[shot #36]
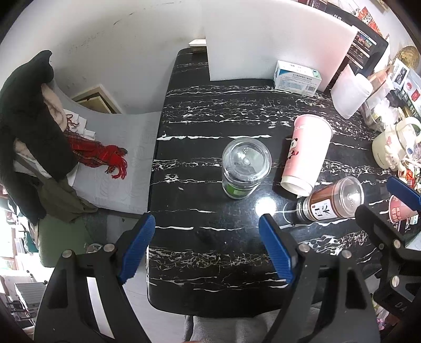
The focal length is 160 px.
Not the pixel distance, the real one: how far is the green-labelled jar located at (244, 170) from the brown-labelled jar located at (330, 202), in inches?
6 in
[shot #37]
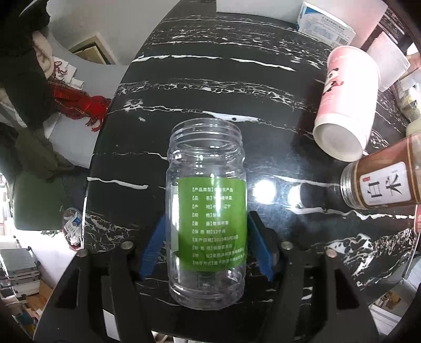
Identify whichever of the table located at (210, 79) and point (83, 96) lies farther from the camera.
point (83, 96)
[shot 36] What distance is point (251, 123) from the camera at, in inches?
14 in
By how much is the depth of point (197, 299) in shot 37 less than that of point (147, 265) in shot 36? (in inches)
8 in
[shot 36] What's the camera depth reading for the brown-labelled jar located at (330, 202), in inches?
7 in
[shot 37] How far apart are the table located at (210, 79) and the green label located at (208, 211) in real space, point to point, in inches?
6 in
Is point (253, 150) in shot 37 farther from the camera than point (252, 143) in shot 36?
no
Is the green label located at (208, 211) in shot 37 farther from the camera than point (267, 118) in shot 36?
no
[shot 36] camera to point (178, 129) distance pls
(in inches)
14 in
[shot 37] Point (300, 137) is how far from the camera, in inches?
6 in
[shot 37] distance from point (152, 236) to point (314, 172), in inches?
7 in
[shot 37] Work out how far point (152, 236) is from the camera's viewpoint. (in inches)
3 in
